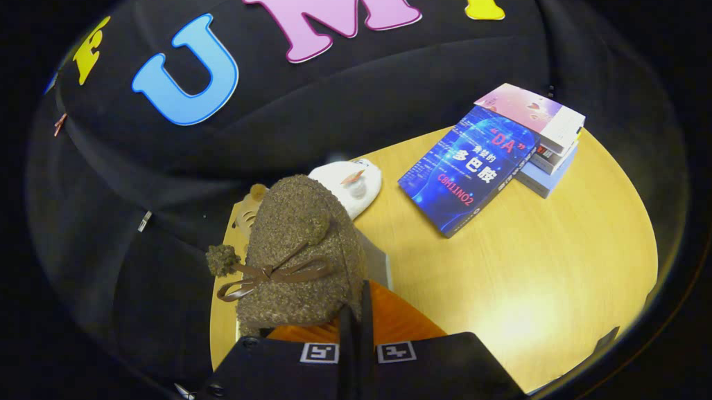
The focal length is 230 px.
camera depth of the thin brown bow near (269,277) = 11.2 cm
camera depth of the wooden table near (532,266) = 28.3 cm
camera depth of the blue book near (470,169) = 38.0 cm
camera depth of the point at (370,351) = 6.9 cm
camera depth of the brown shoe near (300,252) = 12.5 cm
